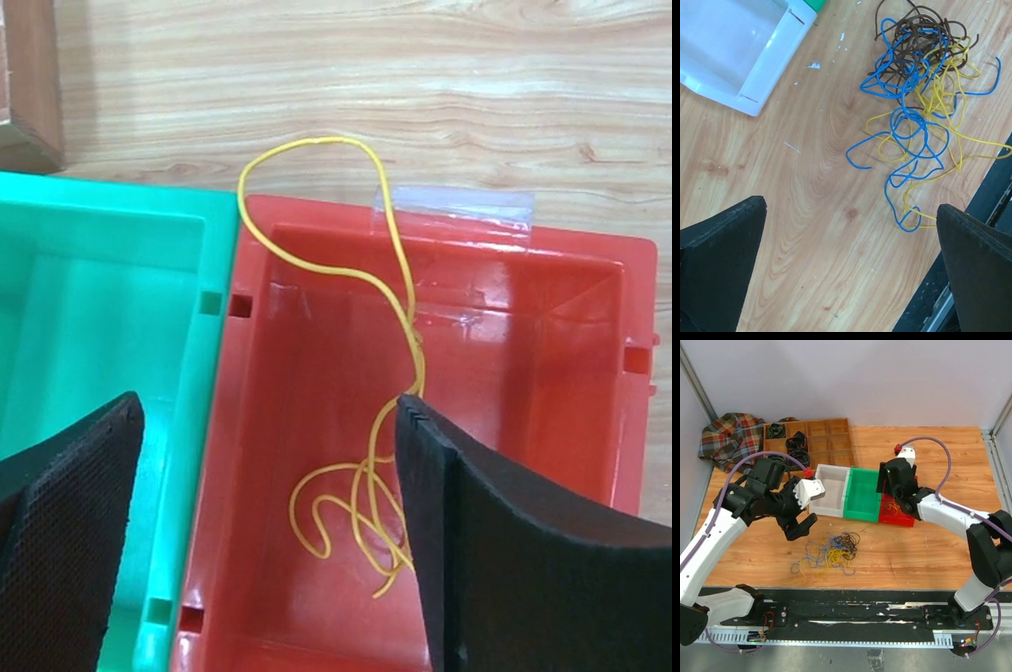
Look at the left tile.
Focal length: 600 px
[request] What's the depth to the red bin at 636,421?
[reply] Around 161 mm
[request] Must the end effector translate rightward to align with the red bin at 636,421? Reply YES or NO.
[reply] YES
